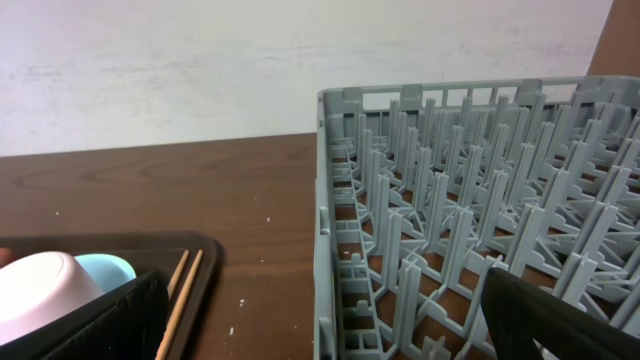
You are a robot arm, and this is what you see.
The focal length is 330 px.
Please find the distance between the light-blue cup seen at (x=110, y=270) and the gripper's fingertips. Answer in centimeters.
25.5

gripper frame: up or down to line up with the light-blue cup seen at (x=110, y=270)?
down

